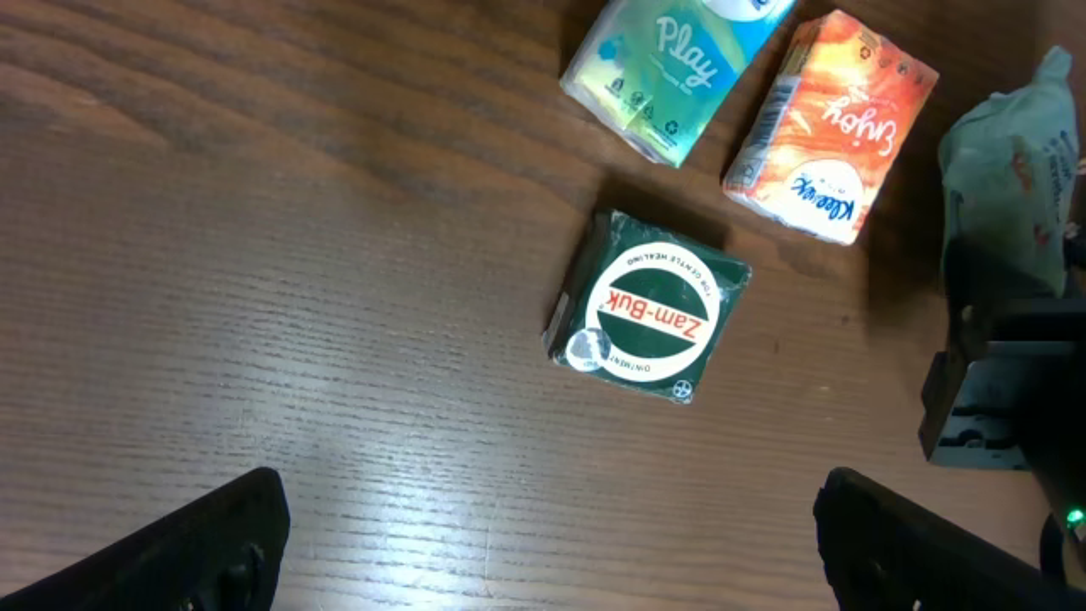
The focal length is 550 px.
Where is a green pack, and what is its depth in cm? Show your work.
Position in the image: (654, 287)
Opposite edges: (568, 279), (717, 338)
Apparent size = sqrt((717 - 568)**2 + (338 - 279)**2) = 160 px
Actual size ~ 6.4 cm
Distance = focal length * actual size / apparent size = 550 * 6.4 / 160 = 22.0 cm
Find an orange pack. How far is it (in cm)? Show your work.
Position in the image: (850, 90)
Opposite edges: (783, 222), (877, 34)
Apparent size = sqrt((877 - 783)**2 + (222 - 34)**2) = 210 px
Actual size ~ 7.4 cm
Distance = focal length * actual size / apparent size = 550 * 7.4 / 210 = 19.4 cm
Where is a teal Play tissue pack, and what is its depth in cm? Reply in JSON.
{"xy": [669, 50], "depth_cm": 18.1}
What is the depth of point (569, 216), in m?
0.22
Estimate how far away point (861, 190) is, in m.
0.21
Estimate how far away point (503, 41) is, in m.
0.20
